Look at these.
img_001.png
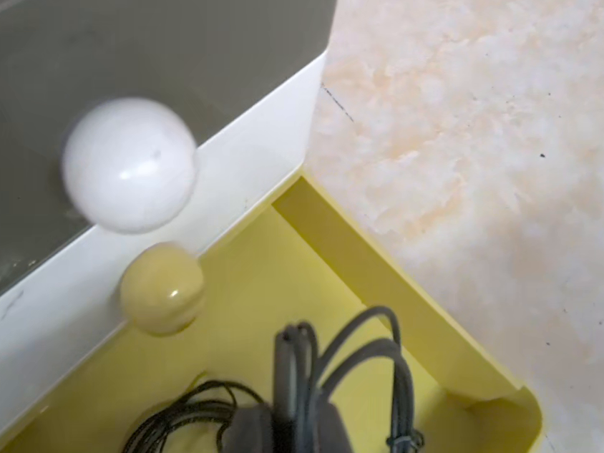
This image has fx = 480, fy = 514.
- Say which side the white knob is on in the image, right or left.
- Left.
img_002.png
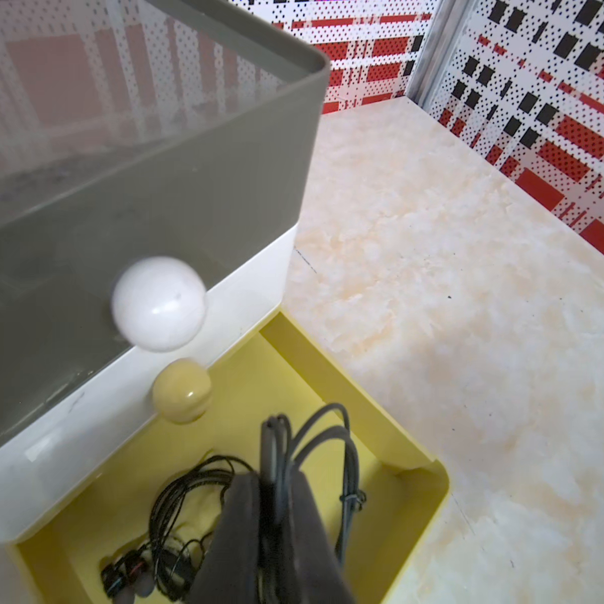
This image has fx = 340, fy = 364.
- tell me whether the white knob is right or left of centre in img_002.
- Left.
